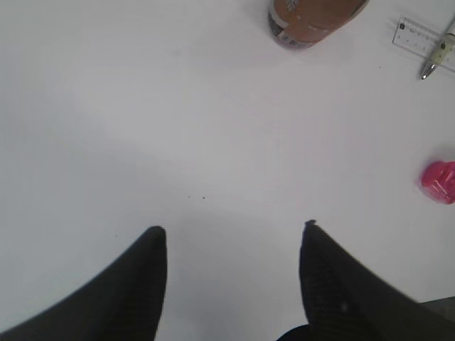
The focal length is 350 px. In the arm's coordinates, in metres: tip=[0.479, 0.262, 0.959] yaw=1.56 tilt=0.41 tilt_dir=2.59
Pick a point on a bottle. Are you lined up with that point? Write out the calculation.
Bottle: at (438, 177)
Spot straight below the gripper: (183, 189)
Error right in the image ≈ 0.245 m
Error up in the image ≈ 0.009 m
Image right, in the arm's axes = (cos(yaw), sin(yaw)) = (cos(1.56), sin(1.56)) = (0.011, 1.000)
Image up, in the arm's axes = (-sin(yaw), cos(yaw)) = (-1.000, 0.011)
Move = error right × image right + error up × image up = 0.245 × (0.011, 1.000) + 0.009 × (-1.000, 0.011) = (-0.006, 0.245) m
Goal = tip + move = (0.479, 0.262) + (-0.006, 0.245) = (0.473, 0.507) m
Length of the move = √((-0.006)² + 0.245²) = 0.245 m
Lined up (within 0.02 m)? 0.245 ≥ 0.02, so no
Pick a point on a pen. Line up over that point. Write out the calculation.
Pen: at (444, 45)
Spot straight below the gripper: (183, 189)
Error right in the image ≈ 0.257 m
Error up in the image ≈ 0.139 m
Image right, in the arm's axes = (cos(yaw), sin(yaw)) = (cos(1.56), sin(1.56)) = (0.011, 1.000)
Image up, in the arm's axes = (-sin(yaw), cos(yaw)) = (-1.000, 0.011)
Move = error right × image right + error up × image up = 0.257 × (0.011, 1.000) + 0.139 × (-1.000, 0.011) = (-0.136, 0.259) m
Goal = tip + move = (0.479, 0.262) + (-0.136, 0.259) = (0.343, 0.521) m
Length of the move = √((-0.136)² + 0.259²) = 0.293 m
Already lined up (within 0.02 m)? 0.293 ≥ 0.02, so no
